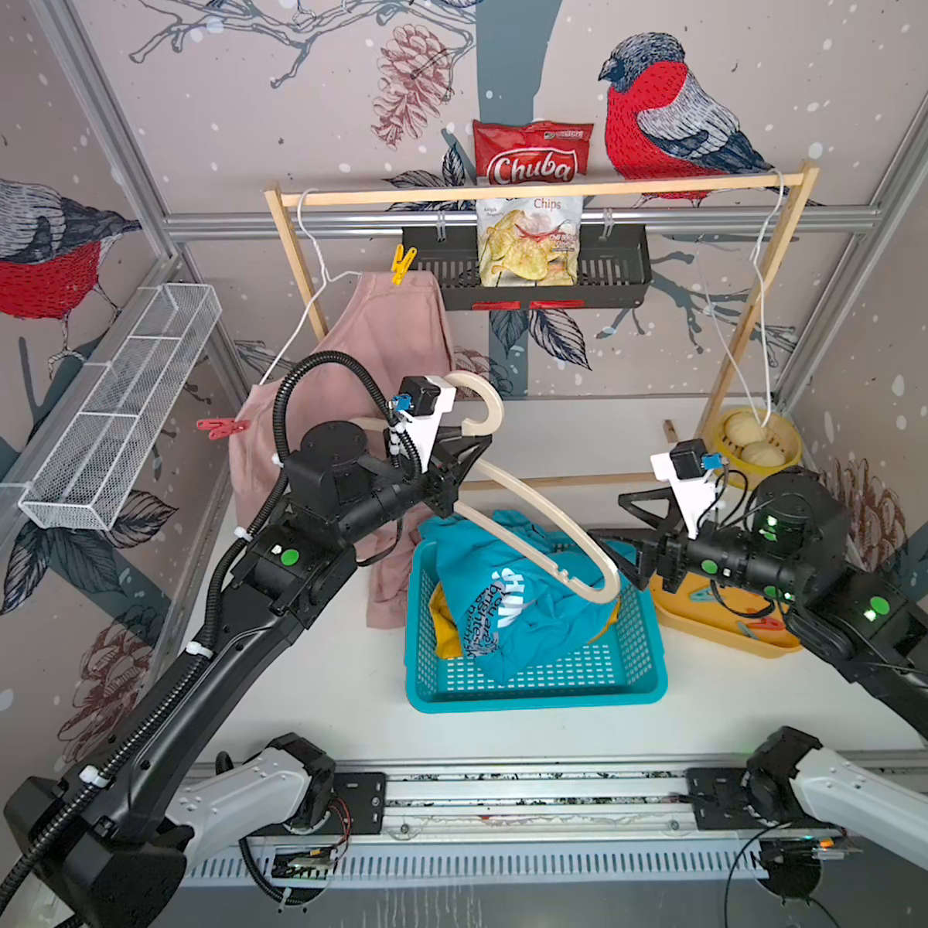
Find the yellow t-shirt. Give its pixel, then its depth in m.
(445, 617), 0.854 m
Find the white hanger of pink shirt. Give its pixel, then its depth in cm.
(329, 276), 68.3 cm
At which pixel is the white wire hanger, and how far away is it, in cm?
(781, 182), 62.3 cm
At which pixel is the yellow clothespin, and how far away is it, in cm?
(402, 261), 78.3 cm
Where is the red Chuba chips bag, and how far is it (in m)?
(523, 243), 0.871 m
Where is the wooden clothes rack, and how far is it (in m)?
(281, 199), 0.612 m
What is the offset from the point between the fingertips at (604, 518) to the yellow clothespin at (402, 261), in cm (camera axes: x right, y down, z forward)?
-25.1, -34.0, 14.4
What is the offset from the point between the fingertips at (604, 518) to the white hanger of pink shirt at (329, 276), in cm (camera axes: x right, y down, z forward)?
-32.5, -28.9, 4.4
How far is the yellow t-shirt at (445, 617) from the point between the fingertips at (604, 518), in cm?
34.1
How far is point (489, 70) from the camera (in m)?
0.816
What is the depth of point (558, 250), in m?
0.879
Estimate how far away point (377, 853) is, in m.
0.720
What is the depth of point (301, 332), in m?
0.673
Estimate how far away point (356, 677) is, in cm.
86.9
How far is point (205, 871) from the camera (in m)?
0.708
